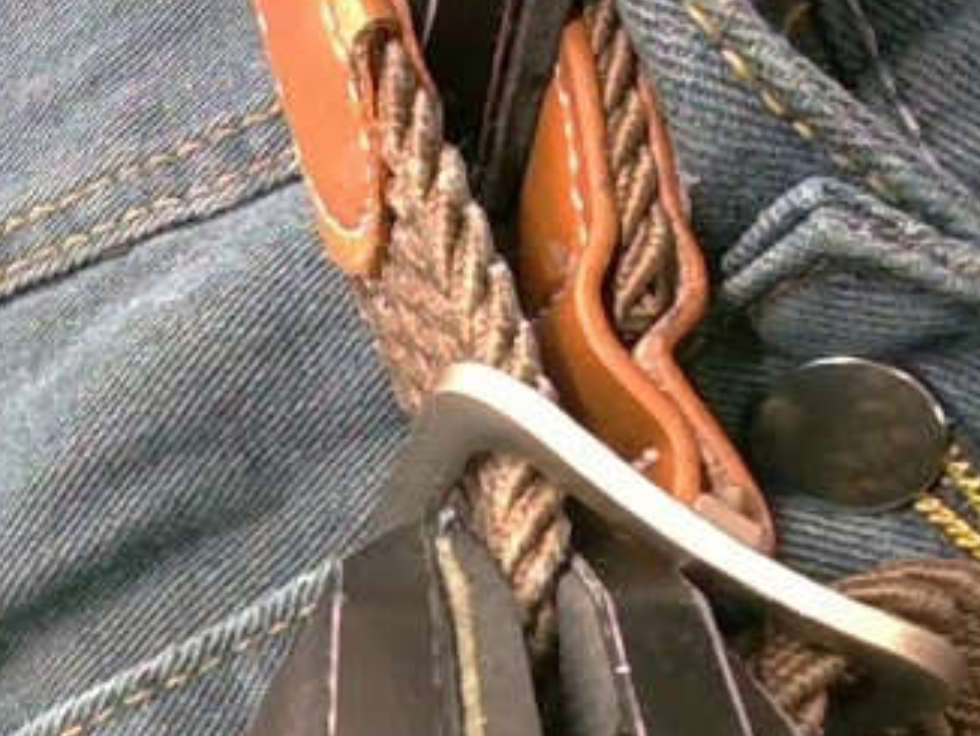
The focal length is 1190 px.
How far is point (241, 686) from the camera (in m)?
0.11
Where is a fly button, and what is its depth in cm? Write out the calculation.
Position in the image: (849, 434)
Endpoints: (755, 408), (944, 455)
Span in pixels = √((944 − 755)² + (455 − 408)²) = 195 px
Actual span ≈ 1.5 cm
Depth = focal length × actual span ÷ span in pixels = 1190 × 1.5 ÷ 195 = 9.2 cm
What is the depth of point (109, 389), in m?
0.11
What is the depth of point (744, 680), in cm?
7.1
